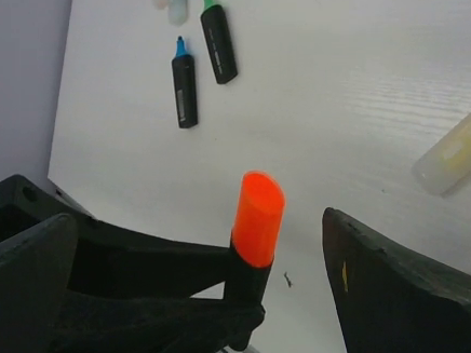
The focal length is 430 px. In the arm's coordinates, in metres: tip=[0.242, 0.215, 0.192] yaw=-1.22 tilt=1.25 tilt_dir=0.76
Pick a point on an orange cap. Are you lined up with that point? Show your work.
Orange cap: at (261, 198)
Spot straight below the gripper: (265, 223)
Error right in the picture ≈ -0.001 m
Error up in the picture ≈ 0.010 m
Picture right, in the arm's axes = (cos(yaw), sin(yaw)) = (cos(-1.22), sin(-1.22)) = (0.344, -0.939)
Picture up, in the arm's axes = (-sin(yaw), cos(yaw)) = (0.939, 0.344)
Move = error right * picture right + error up * picture up = -0.001 * (0.344, -0.939) + 0.010 * (0.939, 0.344) = (0.009, 0.004) m
Target = tip + move = (0.242, 0.215) + (0.009, 0.004) = (0.251, 0.219) m
Length of the move = sqrt(0.009^2 + 0.004^2) = 0.010 m
Lined up (within 0.02 m)? 0.010 < 0.02, so yes
